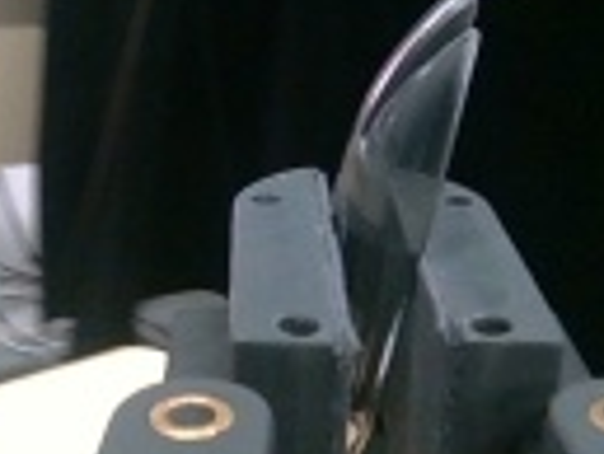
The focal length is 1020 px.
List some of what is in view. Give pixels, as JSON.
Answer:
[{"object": "thin clear strip", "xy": [414, 138]}]

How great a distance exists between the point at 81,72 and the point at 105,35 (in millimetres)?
65

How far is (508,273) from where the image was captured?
9.2 cm

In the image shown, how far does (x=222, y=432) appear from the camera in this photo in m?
0.072

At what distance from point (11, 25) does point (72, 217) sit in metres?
0.360

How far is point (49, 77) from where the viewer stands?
1457 millimetres

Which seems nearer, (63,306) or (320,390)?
(320,390)

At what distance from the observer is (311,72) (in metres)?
1.483

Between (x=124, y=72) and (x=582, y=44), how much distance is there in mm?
640

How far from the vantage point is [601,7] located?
1.182 meters

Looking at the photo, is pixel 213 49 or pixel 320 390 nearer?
pixel 320 390

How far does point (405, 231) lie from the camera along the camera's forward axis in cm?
9.7

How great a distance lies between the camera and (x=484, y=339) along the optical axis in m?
0.082

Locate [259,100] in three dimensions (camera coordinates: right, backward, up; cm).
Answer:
(-6.7, -155.8, 19.5)

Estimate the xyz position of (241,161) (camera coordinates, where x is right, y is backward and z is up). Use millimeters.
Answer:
(-98, -1594, 104)

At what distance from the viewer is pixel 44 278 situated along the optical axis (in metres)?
1.597

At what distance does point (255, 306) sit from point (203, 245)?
5.151 ft
